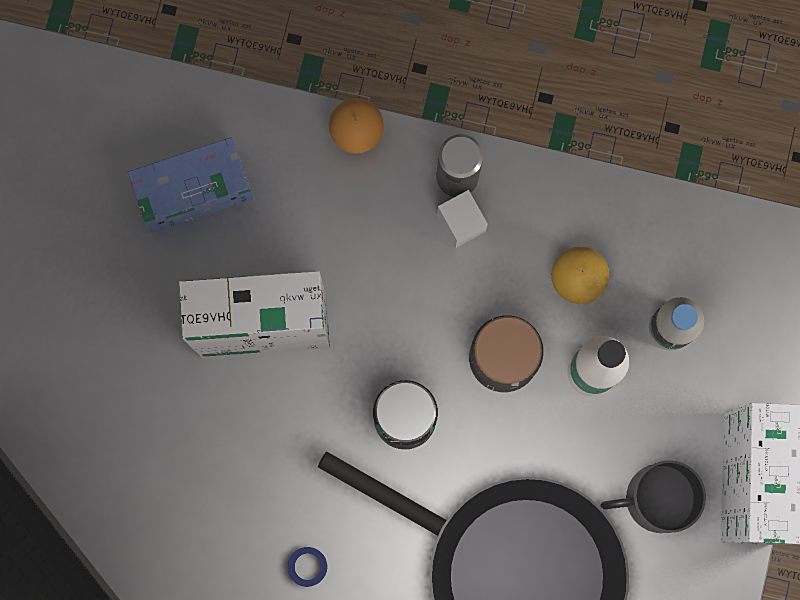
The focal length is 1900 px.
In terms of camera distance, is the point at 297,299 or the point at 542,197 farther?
the point at 542,197

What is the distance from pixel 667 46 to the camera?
10.608 ft

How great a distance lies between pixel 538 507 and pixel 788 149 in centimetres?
113.1

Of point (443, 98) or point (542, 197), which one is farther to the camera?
point (443, 98)

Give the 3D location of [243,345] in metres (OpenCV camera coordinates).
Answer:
(-0.186, 0.054, 2.255)

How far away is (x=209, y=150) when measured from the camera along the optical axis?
7.592 ft

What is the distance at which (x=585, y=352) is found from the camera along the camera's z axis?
7.218 ft

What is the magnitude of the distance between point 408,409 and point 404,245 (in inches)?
9.70

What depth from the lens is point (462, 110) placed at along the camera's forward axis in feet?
10.559

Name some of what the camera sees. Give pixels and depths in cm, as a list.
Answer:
- jar (506, 353): 225.5 cm

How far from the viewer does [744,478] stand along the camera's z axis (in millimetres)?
2184

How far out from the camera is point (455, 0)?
127.70 inches

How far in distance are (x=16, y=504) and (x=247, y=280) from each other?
43.6 centimetres

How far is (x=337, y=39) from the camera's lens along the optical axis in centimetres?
323.4

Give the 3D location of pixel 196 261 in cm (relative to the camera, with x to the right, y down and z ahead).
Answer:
(-25.4, -4.8, 236.9)

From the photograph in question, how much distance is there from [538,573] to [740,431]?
306 millimetres

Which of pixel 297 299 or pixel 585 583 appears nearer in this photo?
pixel 297 299

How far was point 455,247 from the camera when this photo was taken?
2.366 metres
